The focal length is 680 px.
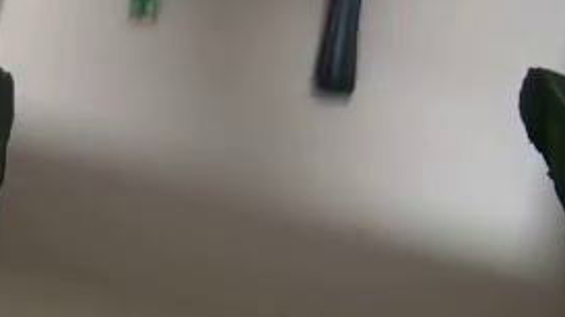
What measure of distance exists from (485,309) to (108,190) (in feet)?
0.702

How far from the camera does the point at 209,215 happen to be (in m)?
0.370

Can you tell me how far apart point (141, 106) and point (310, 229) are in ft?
0.378

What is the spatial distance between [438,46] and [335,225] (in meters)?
0.111

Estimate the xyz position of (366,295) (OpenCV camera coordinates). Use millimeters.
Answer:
(44, 73, 375)

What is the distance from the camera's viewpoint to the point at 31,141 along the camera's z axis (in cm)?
36.3

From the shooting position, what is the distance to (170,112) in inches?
14.56

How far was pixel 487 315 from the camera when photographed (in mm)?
379

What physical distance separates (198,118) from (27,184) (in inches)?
3.99

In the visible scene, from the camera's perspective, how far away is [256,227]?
371 mm

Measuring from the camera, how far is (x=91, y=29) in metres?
0.363

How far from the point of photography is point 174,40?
0.367 meters

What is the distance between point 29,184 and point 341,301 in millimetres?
182

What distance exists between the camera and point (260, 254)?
0.372 meters

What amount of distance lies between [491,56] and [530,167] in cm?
6.4

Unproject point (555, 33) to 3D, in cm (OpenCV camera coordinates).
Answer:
(14.4, -6.7, 36.5)

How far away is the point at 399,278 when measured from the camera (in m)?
0.375

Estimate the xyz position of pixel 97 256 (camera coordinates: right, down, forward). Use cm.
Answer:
(-10.2, 5.4, 36.7)
